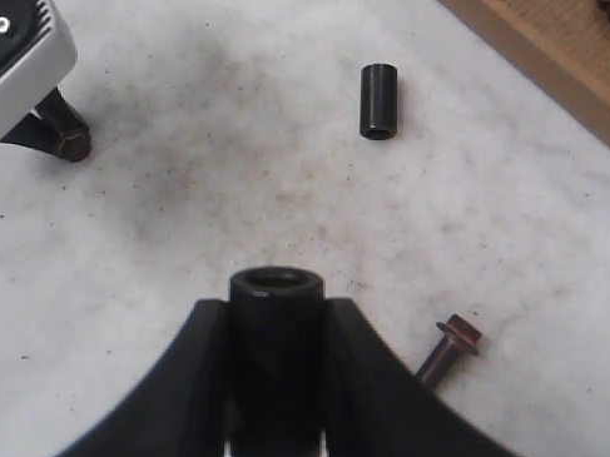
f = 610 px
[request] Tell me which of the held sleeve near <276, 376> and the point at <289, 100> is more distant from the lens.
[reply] The point at <289, 100>
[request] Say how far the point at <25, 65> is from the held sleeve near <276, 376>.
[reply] 13.0 cm
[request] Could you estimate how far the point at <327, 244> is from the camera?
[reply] 29.8 cm
